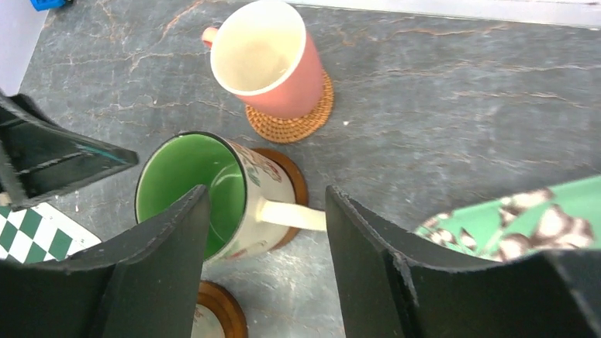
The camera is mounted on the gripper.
1. In this gripper-camera view, which is farther from the fingertips: the green-inside cup at [195, 160] or the small pink cup at [266, 66]?
The small pink cup.
2. If the gripper wants to line up with the woven coaster at [282, 130], which way should it move laterally?
Right.
3. Would the gripper have to move left to line up with the wooden coaster at [215, 298]? Write 1 for yes and 0 for no.
1
4. Which way does the woven coaster at [282, 130] have to go in the picture to reach the small pink cup at [266, 66]? Up or down?
Up.
5. For reaching the green-inside cup at [195, 160], does the wooden coaster at [215, 298] go up or down in the picture?
Up.
